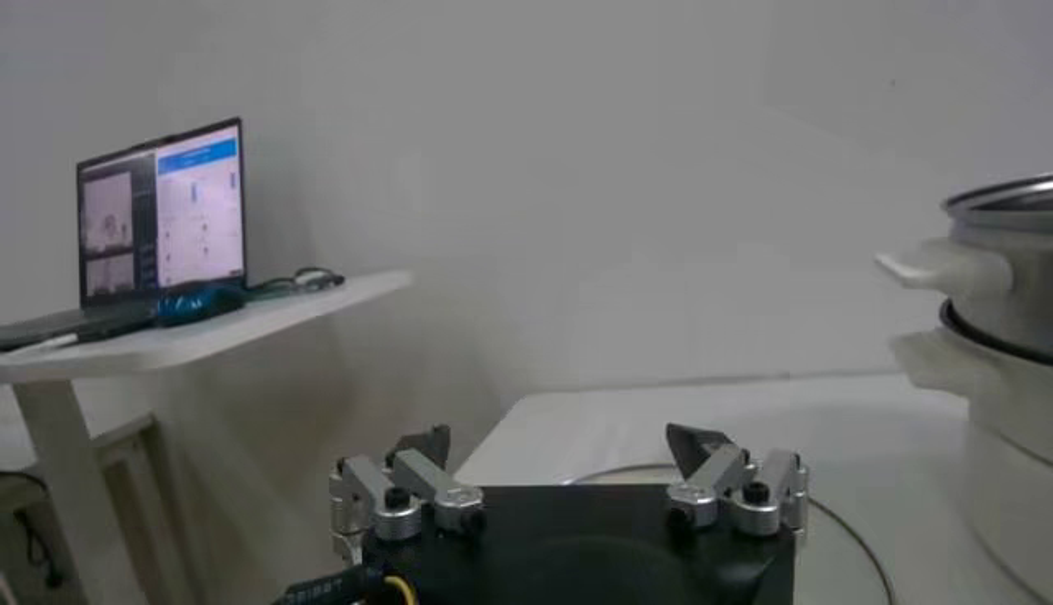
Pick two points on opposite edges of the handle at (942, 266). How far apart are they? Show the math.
Actual size ≈ 7.7 cm
Endpoints: (883, 253), (1010, 282)
Size in pixels = sqrt((1010 - 883)^2 + (282 - 253)^2) = 130 px
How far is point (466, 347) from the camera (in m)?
0.808
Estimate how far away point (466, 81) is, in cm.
72.3
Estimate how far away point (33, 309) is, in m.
1.126
